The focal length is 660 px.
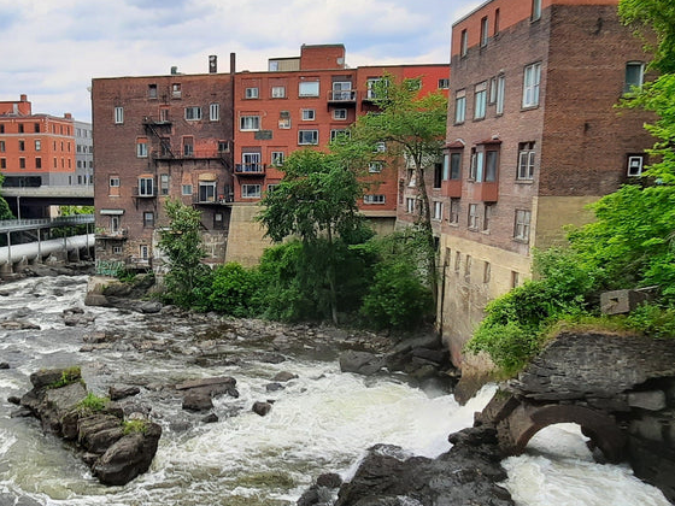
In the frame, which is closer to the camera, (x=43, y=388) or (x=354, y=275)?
(x=43, y=388)

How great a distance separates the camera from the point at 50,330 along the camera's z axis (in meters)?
35.6

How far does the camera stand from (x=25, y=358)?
29.5m

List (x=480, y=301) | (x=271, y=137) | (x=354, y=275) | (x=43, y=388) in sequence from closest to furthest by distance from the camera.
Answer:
(x=43, y=388) → (x=480, y=301) → (x=354, y=275) → (x=271, y=137)

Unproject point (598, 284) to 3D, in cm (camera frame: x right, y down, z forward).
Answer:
(723, 96, 2103)

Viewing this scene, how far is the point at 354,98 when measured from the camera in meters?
49.2

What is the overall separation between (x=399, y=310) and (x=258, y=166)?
1981cm

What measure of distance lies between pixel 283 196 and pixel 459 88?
10.3m

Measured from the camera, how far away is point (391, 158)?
37.9 metres

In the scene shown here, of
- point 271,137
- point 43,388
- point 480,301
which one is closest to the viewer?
point 43,388

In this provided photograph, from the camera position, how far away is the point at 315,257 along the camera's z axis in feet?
122

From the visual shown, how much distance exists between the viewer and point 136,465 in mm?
18152

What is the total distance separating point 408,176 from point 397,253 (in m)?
6.90

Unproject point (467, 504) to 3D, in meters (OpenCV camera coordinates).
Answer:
(2.86, 5.91, 16.18)

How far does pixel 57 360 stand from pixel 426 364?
55.5 ft

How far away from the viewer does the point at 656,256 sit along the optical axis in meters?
20.3

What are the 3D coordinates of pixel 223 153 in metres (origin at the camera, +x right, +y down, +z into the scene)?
(-9.39, -7.93, 52.07)

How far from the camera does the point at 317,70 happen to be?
49876mm

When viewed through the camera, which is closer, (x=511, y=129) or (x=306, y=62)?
(x=511, y=129)

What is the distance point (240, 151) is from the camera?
4983 centimetres

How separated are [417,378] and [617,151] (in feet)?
36.4

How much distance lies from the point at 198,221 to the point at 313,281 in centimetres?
1146
